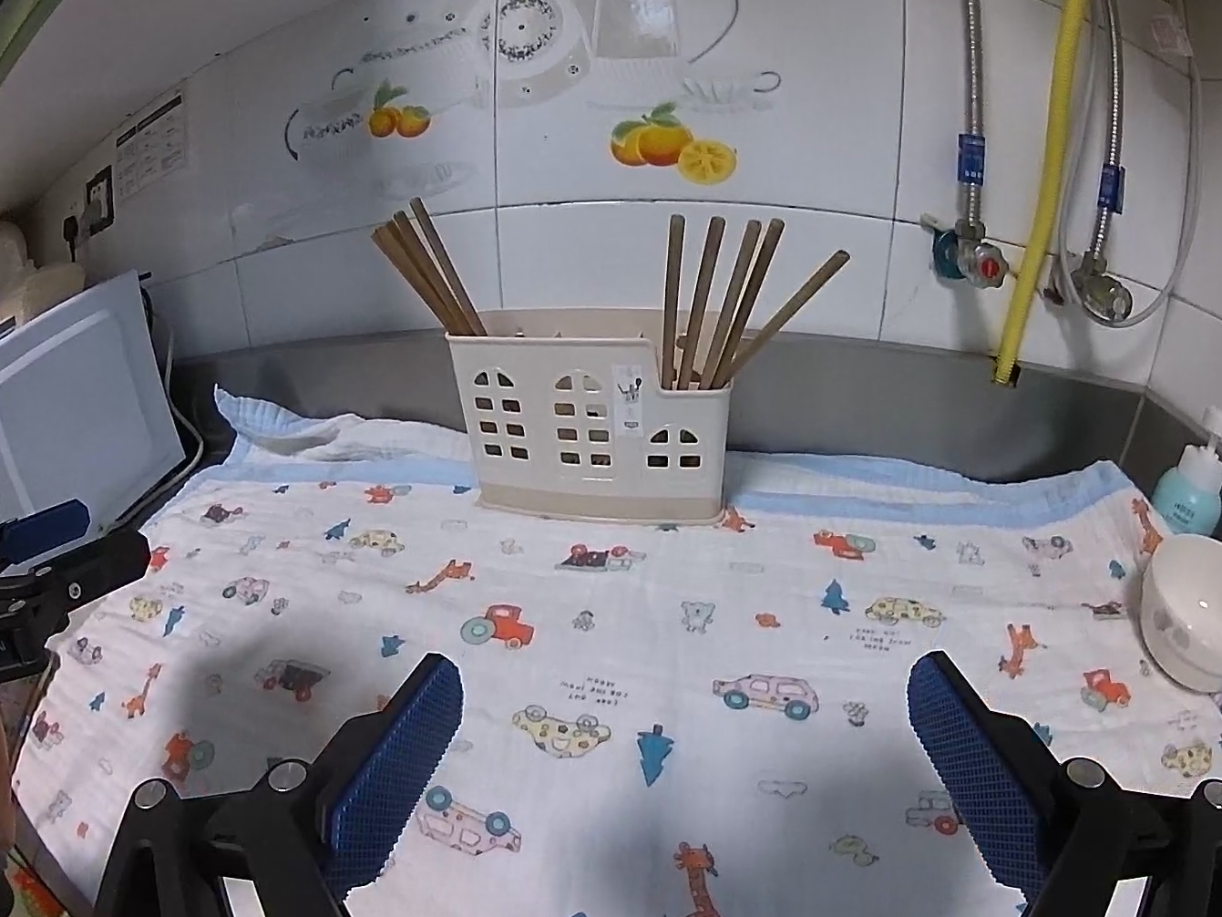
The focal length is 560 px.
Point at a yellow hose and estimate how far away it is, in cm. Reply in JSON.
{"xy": [1054, 130], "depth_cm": 29.2}
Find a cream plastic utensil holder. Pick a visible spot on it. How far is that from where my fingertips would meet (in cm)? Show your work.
Where the fingertips would meet: pixel (685, 656), depth ≈ 12.9 cm
Cream plastic utensil holder: pixel (573, 427), depth ≈ 37.2 cm
Forward = object depth - fingertip depth = 37.2 - 12.9 = 24.3 cm
Right of the fingertips ≈ -7.3 cm
Down from the fingertips ≈ -8.7 cm
Distance = √(forward² + right² + down²) = √(24.3² + (-7.3)² + (-8.7)²) = 26.8 cm
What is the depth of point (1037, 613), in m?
0.326
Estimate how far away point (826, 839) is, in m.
0.212
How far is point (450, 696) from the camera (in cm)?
10.2
